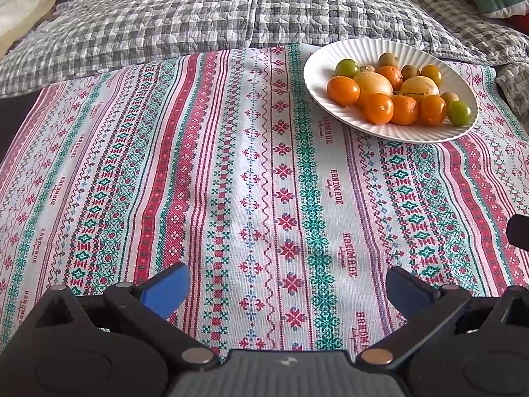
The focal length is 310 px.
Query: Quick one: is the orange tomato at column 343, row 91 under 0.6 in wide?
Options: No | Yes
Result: No
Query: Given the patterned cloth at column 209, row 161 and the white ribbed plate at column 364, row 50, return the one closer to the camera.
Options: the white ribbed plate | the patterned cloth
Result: the patterned cloth
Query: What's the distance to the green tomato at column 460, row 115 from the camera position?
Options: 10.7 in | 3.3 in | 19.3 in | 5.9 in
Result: 10.7 in
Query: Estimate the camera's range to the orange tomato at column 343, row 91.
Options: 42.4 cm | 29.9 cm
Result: 29.9 cm
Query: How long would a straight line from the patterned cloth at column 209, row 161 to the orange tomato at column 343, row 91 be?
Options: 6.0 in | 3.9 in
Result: 6.0 in
